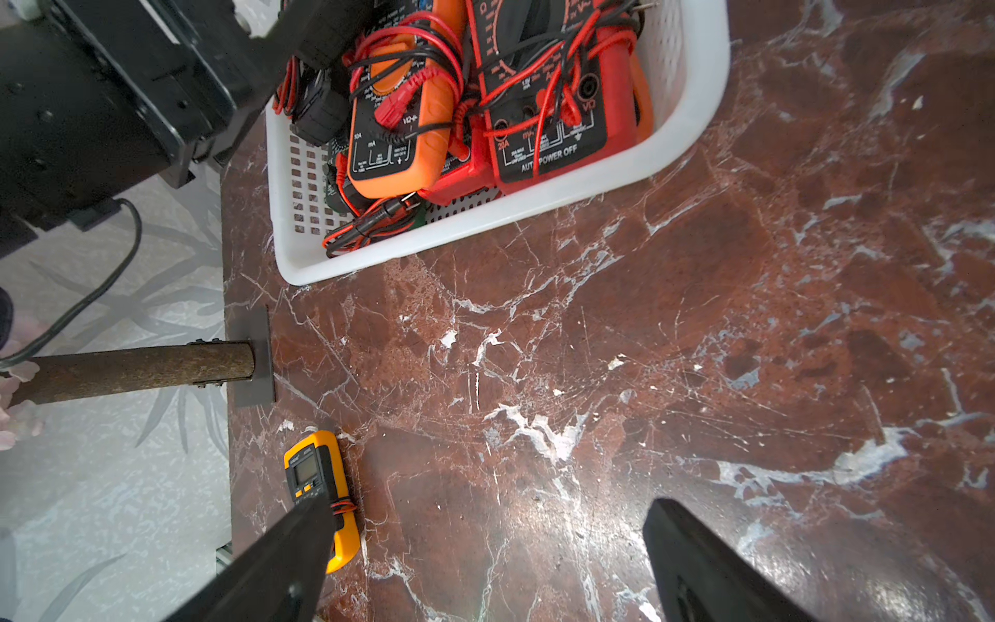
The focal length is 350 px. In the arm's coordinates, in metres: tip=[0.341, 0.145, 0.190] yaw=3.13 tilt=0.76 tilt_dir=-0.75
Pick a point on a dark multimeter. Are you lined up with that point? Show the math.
Dark multimeter: at (312, 461)
Where the gripper would land if it went straight down: (637, 395)
Gap right in the image ≈ -0.361 m
Gap up in the image ≈ -0.113 m
Image right, in the arm's axes = (cos(yaw), sin(yaw)) = (cos(3.13), sin(3.13)) = (-1.000, 0.012)
Image up, in the arm's axes = (-sin(yaw), cos(yaw)) = (-0.012, -1.000)
Move = gap right × image right + gap up × image up = -0.361 × (-1.000, 0.012) + (-0.113) × (-0.012, -1.000) = (0.362, 0.109) m
New position = tip + move = (0.341, 0.145) + (0.362, 0.109) = (0.703, 0.254) m
Distance to move = √(0.362² + 0.109²) = 0.378 m
Lined up (within 0.02 m)? 0.378 ≥ 0.02, so no
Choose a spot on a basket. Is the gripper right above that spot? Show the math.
Basket: at (682, 48)
Where the gripper would land if it went straight down: (637, 395)
Gap right in the image ≈ 0.037 m
Gap up in the image ≈ 0.154 m
Image right, in the arm's axes = (cos(yaw), sin(yaw)) = (cos(3.13), sin(3.13)) = (-1.000, 0.012)
Image up, in the arm's axes = (-sin(yaw), cos(yaw)) = (-0.012, -1.000)
Move = gap right × image right + gap up × image up = 0.037 × (-1.000, 0.012) + 0.154 × (-0.012, -1.000) = (-0.039, -0.154) m
New position = tip + move = (0.341, 0.145) + (-0.039, -0.154) = (0.302, -0.009) m
Distance to move = √((-0.039)² + (-0.154)²) = 0.159 m
Lined up (within 0.02 m)? 0.159 ≥ 0.02, so no
